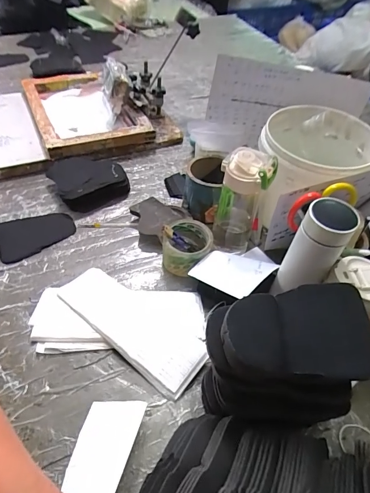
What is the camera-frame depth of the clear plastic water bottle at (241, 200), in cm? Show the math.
Opposite edges: (255, 149), (218, 250)
Real size parallel to the image plane ≈ 19.3 cm
Size in the image = √((255 - 218)² + (250 - 149)²) = 108 px
Focal length ≈ 340 px
Depth = focal length × real size / size in the image = 340 × 19.3 / 108 = 60.8 cm
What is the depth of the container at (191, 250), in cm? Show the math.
Opposite edges: (185, 218), (185, 276)
Real size parallel to the image plane ≈ 10.9 cm
Size in the image = 276 - 218 = 58 px
Depth = focal length × real size / size in the image = 340 × 10.9 / 58 = 63.9 cm
